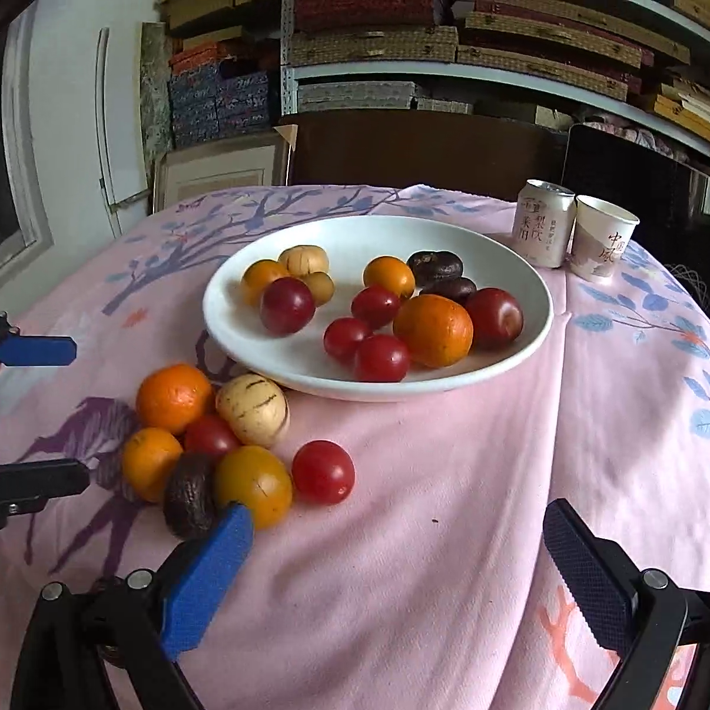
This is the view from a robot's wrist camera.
Looking at this photo, what's the depth of the pink patterned cloth at (408, 623)? Answer: 5.0 inches.
Looking at this photo, what's the depth of the paper cup at (604, 226)? Answer: 11.5 inches.
Looking at this photo, what's the depth of the white plate at (297, 360)? Answer: 8.7 inches.
Looking at this photo, what's the depth of the orange at (434, 325)? Answer: 7.6 inches.
Looking at this photo, what's the depth of the dark brown fruit at (189, 506)? Answer: 5.0 inches.
